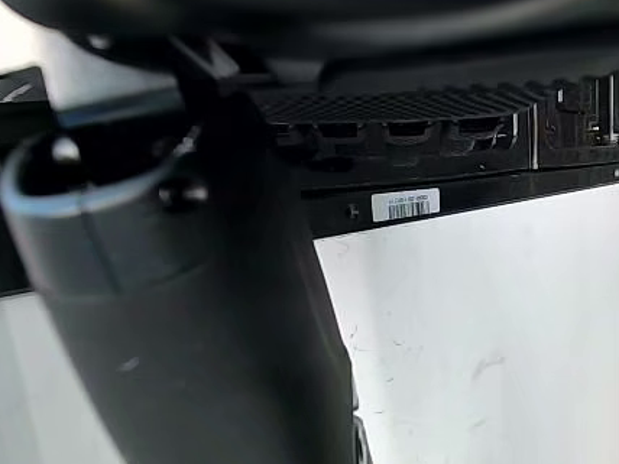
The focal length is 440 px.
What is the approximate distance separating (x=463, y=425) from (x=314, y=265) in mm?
238

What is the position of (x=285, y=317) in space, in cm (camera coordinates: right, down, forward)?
(-0.3, 1.2, 6.1)

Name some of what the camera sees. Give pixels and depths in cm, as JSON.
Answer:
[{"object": "white door panel", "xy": [517, 370], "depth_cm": 29.9}]

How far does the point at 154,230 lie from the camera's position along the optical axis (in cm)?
5.0

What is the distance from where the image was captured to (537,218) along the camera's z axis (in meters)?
0.315

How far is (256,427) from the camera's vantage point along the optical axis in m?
0.060

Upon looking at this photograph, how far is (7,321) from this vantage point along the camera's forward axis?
0.437ft

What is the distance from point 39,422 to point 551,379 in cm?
34.3

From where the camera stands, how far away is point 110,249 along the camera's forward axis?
4.9 cm

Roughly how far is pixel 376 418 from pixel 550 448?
21.6 cm

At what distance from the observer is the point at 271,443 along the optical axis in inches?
2.43

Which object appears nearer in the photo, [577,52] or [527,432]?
[577,52]

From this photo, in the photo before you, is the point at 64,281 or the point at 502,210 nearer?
the point at 64,281

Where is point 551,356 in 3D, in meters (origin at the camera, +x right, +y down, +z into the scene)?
(0.198, 0.103, 0.329)

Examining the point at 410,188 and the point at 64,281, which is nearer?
the point at 64,281

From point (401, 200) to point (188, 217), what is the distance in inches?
7.59

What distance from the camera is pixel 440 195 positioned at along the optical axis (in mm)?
250

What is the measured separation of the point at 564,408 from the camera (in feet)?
1.134
